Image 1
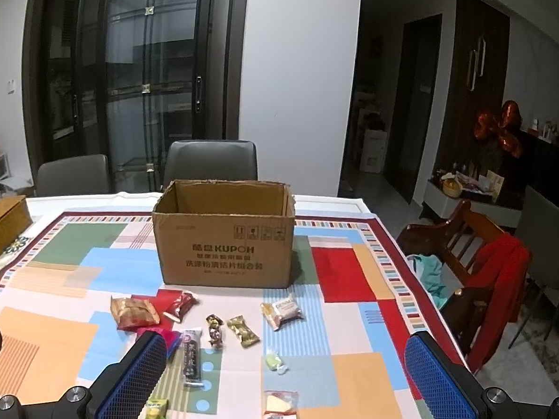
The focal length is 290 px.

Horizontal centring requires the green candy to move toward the right.
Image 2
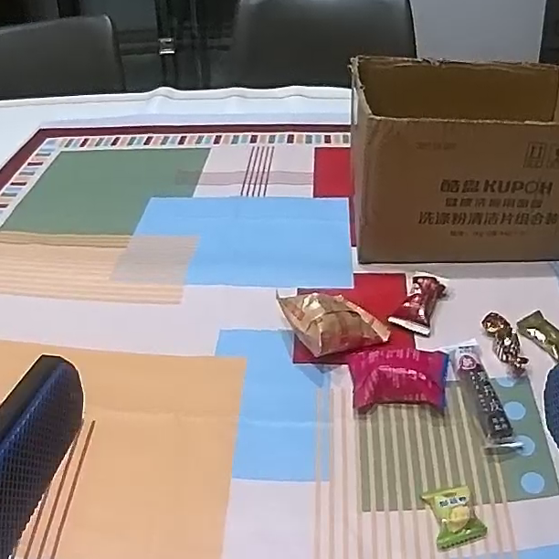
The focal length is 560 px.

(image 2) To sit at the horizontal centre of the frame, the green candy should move left.
